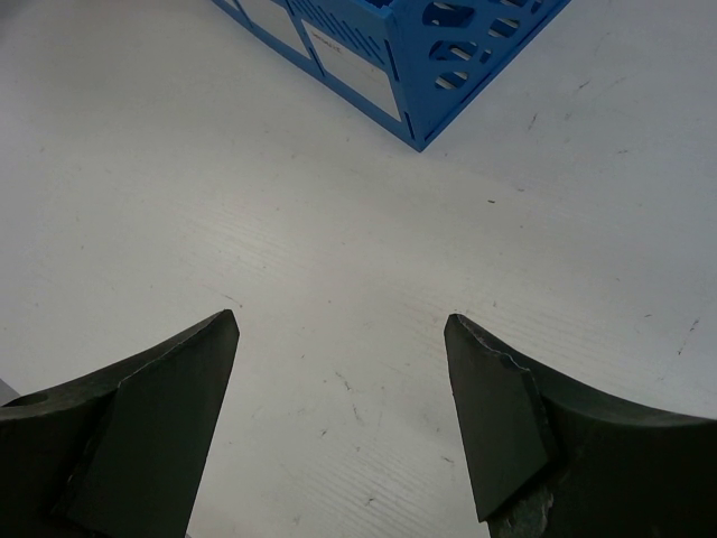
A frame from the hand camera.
What's the camera's distance to the spot at (333, 346)?
A: 309 millimetres
B: 628 millimetres
Answer: A
What's the camera's distance to the spot at (342, 67)?
A: 461 millimetres
B: 315 millimetres
Answer: B
What's the camera's distance to the spot at (376, 188)?
A: 615 millimetres
B: 337 millimetres
Answer: B
